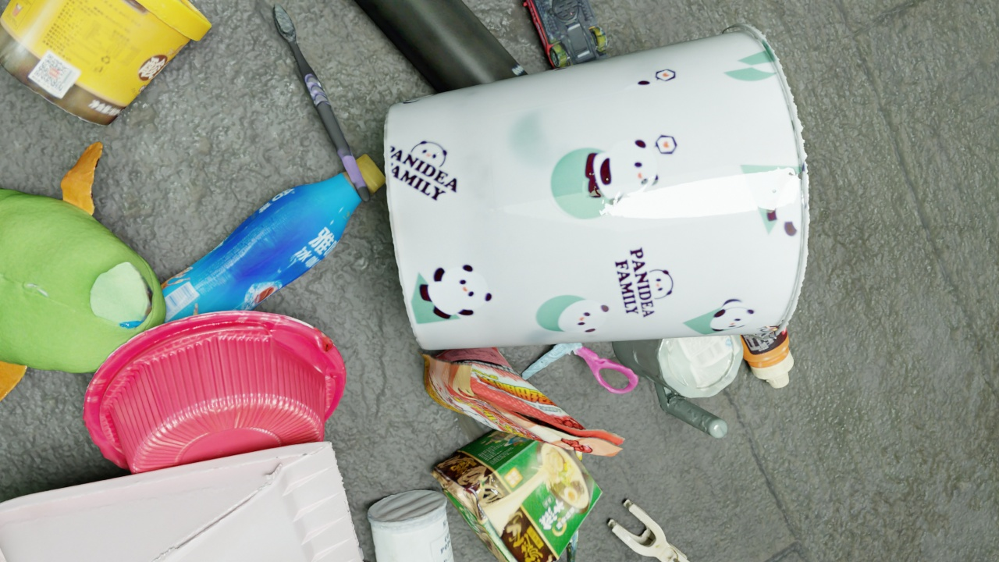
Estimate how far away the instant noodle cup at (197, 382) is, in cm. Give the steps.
Endpoints: (83, 412), (345, 366)
True span ≈ 20.4 cm
Span in the image = √((345 − 83)² + (412 − 366)²) = 266 px
Focal length ≈ 720 px
Distance from the camera = focal length × true span / span in the image = 720 × 20.4 / 266 = 55.2 cm
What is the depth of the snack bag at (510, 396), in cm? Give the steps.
Endpoints: (422, 354), (624, 441)
True span ≈ 17.4 cm
Span in the image = √((624 − 422)² + (441 − 354)²) = 220 px
Distance from the camera = focal length × true span / span in the image = 720 × 17.4 / 220 = 56.9 cm
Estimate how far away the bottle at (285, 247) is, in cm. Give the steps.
Endpoints: (166, 320), (376, 165)
True span ≈ 21.6 cm
Span in the image = √((376 − 166)² + (320 − 165)²) = 261 px
Distance from the camera = focal length × true span / span in the image = 720 × 21.6 / 261 = 59.6 cm
